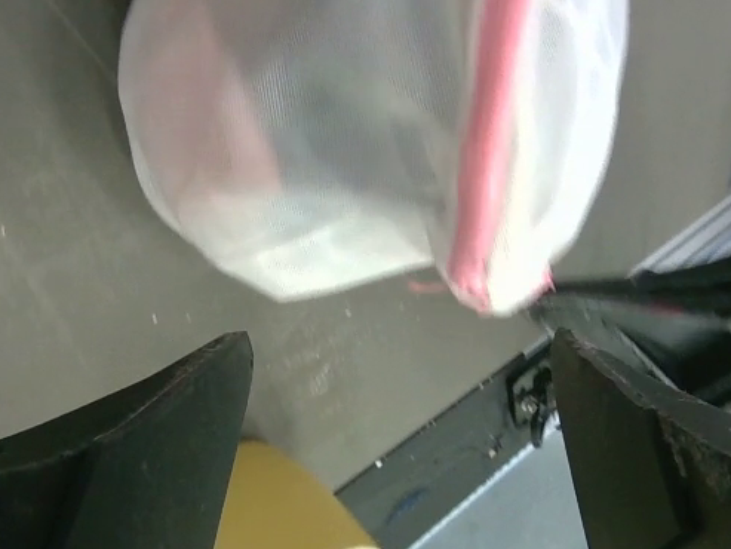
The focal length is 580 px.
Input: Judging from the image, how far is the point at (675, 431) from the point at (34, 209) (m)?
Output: 0.230
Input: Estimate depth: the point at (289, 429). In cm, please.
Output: 35.4
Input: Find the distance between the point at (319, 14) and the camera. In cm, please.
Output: 15.3
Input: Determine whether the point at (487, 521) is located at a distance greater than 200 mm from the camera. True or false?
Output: True
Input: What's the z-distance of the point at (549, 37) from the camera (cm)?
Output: 13.6
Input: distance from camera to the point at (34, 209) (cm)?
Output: 22.7
